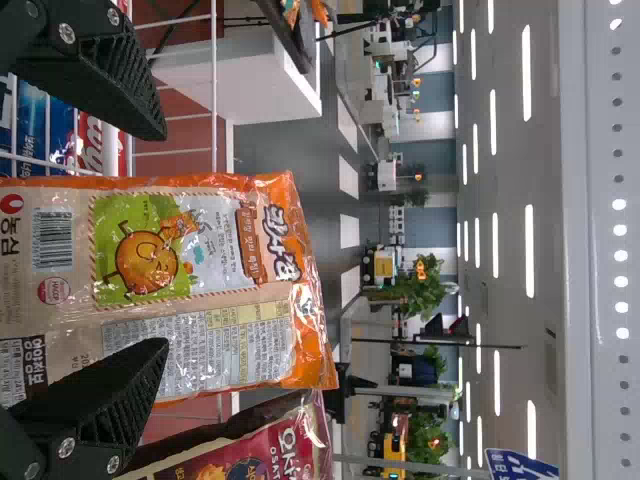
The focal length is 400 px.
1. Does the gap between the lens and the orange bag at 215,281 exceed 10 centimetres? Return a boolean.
True
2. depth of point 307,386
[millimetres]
279
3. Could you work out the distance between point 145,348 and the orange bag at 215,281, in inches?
3.5
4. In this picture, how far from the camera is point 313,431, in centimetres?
30.2
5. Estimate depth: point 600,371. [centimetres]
22.9
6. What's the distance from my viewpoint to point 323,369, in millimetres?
282
